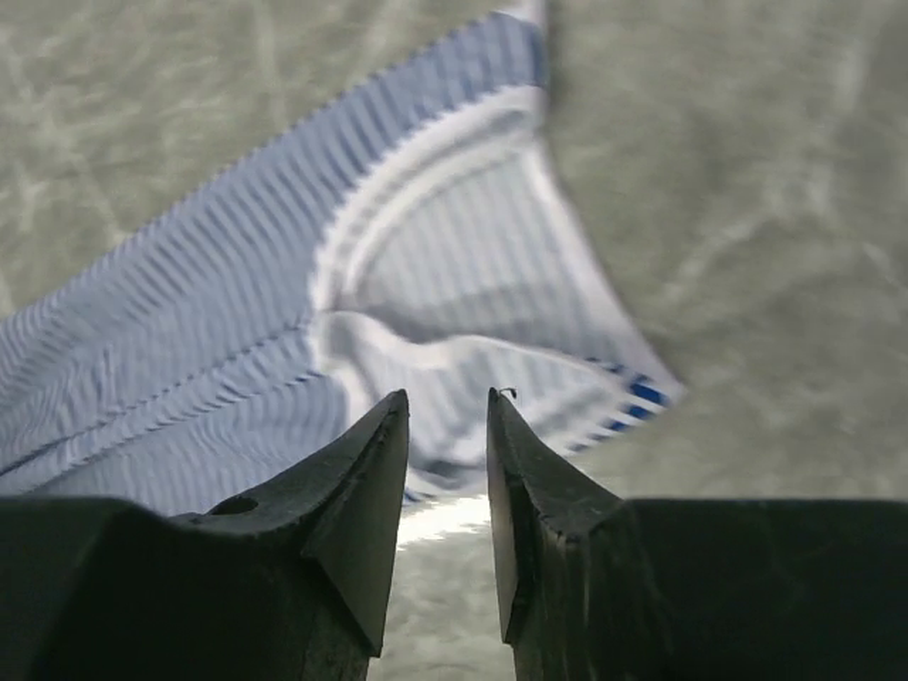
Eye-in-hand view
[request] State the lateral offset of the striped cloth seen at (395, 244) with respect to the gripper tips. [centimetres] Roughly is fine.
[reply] Left by 3 cm
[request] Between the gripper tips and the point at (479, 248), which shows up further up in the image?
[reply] The point at (479, 248)
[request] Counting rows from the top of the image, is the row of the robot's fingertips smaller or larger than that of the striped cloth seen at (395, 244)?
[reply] Larger
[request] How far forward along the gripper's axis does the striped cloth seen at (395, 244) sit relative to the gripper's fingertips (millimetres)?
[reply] 129 mm
